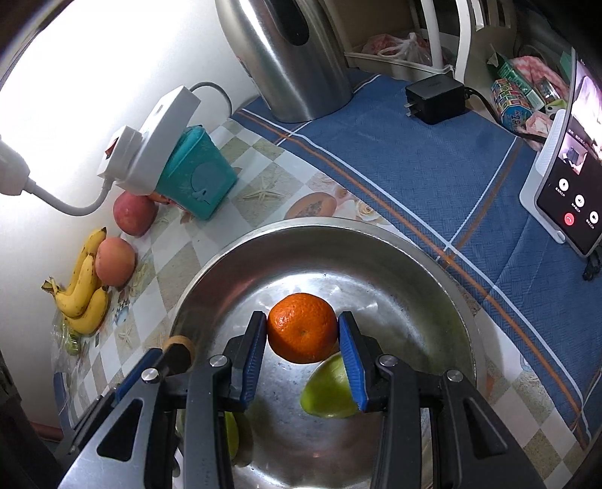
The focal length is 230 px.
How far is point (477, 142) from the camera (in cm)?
16.4
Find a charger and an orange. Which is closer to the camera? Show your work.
Charger: pixel (437, 98), depth ≈ 16.4 cm
Orange: pixel (302, 327), depth ≈ 11.1 cm
Depths: 11.1 < 16.4
Closer to the camera: orange
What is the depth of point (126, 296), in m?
0.265
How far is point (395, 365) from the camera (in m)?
0.073
